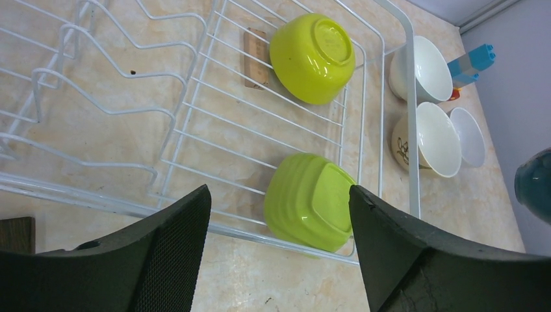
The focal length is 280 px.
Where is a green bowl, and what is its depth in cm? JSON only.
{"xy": [307, 214], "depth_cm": 25.1}
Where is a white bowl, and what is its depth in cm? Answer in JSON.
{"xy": [471, 139], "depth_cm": 52.5}
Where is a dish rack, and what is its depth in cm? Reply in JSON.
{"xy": [136, 123], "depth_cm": 26.3}
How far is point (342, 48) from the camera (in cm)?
33.2
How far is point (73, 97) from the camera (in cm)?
24.2
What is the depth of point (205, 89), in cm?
31.0
